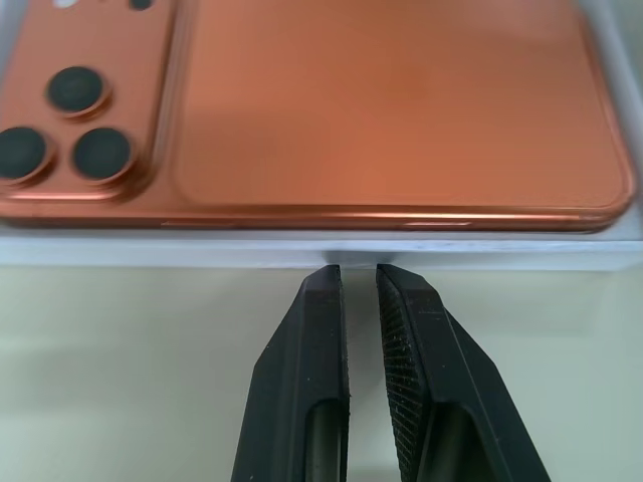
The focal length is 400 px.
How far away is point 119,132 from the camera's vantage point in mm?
86

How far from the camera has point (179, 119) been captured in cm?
9.2

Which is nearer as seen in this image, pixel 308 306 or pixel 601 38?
pixel 308 306

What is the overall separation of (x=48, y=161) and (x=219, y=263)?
0.043 m

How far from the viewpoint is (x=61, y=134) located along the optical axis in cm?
8.8

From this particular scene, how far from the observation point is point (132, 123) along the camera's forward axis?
90 mm

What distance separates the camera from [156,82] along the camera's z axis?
94 millimetres

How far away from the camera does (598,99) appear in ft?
0.326

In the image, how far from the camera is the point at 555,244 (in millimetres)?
91

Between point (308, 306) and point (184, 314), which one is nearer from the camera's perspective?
point (308, 306)

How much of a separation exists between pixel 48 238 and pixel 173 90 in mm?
45

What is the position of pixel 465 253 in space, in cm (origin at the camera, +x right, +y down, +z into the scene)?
(3.3, 0.3, 9.2)

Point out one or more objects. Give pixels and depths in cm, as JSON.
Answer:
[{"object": "white box", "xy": [422, 252], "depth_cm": 9.2}]

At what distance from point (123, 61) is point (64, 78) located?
0.54 inches

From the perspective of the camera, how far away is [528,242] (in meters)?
0.090

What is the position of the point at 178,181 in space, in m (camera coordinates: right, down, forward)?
(-0.032, -0.014, 0.088)
